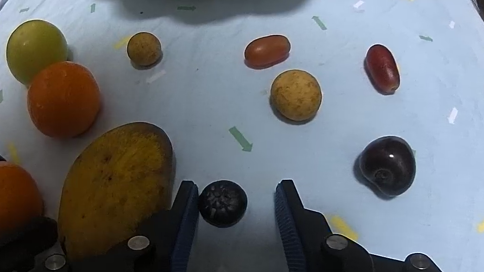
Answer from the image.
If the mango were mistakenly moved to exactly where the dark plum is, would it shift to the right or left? right
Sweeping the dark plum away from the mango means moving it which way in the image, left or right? right
